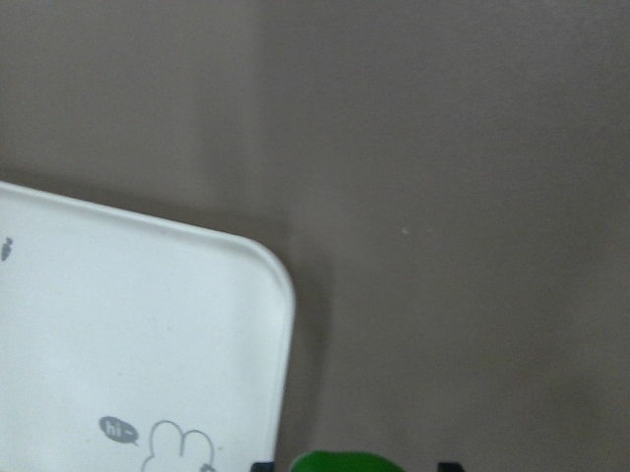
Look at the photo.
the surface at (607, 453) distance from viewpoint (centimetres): 20.4
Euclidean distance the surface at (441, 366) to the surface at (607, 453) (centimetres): 8.1
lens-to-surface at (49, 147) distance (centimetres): 26.7
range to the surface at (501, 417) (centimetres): 21.5
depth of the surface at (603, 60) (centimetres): 18.2
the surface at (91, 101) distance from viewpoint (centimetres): 25.4
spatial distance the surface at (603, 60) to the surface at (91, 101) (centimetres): 25.2
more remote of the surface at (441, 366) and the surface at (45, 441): surface at (45, 441)
